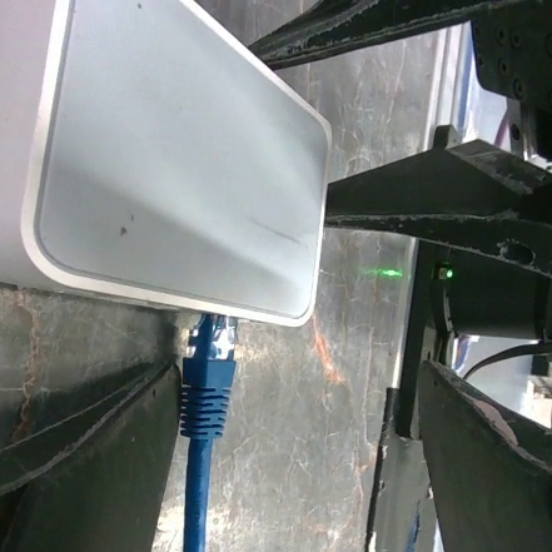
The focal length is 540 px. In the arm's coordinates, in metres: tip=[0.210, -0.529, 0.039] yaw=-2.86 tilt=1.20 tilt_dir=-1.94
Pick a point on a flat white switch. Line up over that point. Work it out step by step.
Flat white switch: pixel (162, 163)
Going straight down, the gripper lands at: (206, 360)
Error right in the image ≈ -0.041 m
Error up in the image ≈ 0.050 m
Image right, in the arm's axes = (cos(yaw), sin(yaw)) = (cos(-2.86), sin(-2.86)) = (-0.961, -0.278)
Image up, in the arm's axes = (-sin(yaw), cos(yaw)) = (0.278, -0.961)
Move = error right * image right + error up * image up = -0.041 * (-0.961, -0.278) + 0.050 * (0.278, -0.961) = (0.053, -0.037) m
Target = tip + move = (0.210, -0.529) + (0.053, -0.037) = (0.263, -0.566) m
Length of the move = sqrt(0.053^2 + (-0.037)^2) = 0.065 m
Lined up before moving (within 0.02 m)? 0.065 >= 0.02, so no
